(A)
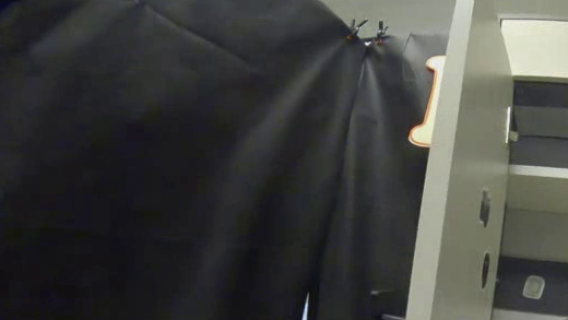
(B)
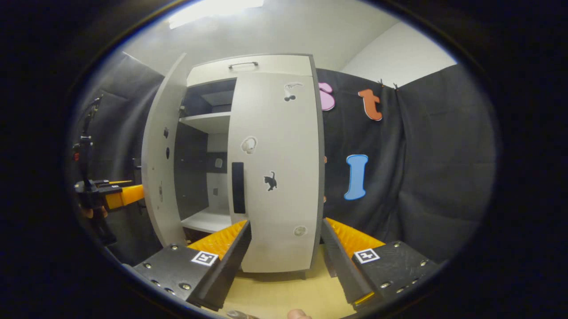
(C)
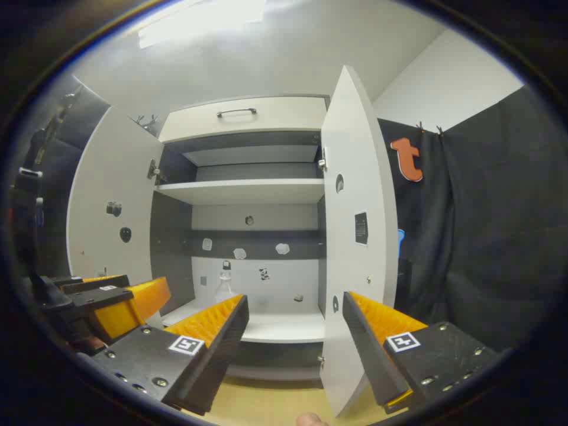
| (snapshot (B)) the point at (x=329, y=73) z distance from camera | 71.9 cm |
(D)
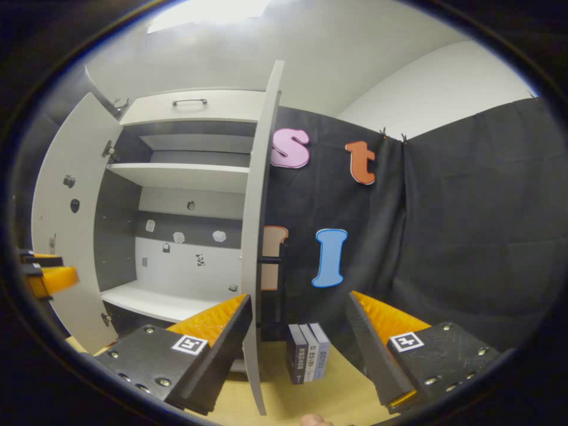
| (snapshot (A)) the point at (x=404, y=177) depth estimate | 72.7 cm |
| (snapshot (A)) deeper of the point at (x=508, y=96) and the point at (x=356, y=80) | the point at (x=356, y=80) |
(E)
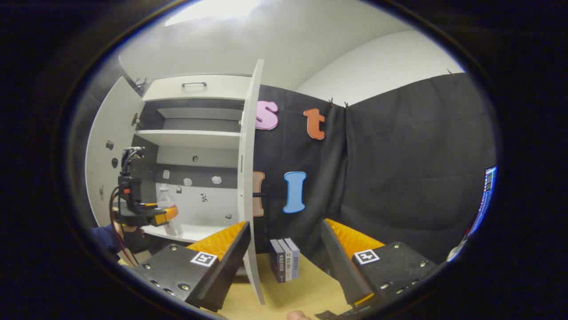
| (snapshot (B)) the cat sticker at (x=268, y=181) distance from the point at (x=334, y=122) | 56.6 cm |
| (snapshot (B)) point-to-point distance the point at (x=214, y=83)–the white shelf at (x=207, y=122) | 17.1 cm |
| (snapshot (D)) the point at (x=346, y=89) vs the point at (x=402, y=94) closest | the point at (x=402, y=94) |
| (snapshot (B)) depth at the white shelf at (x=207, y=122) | 45.2 cm |
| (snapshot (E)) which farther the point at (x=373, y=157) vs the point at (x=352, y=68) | the point at (x=352, y=68) |
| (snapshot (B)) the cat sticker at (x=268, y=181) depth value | 38.4 cm |
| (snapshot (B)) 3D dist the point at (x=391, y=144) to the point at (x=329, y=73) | 65.4 cm |
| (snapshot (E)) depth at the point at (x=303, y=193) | 89.4 cm |
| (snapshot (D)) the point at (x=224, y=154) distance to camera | 68.1 cm |
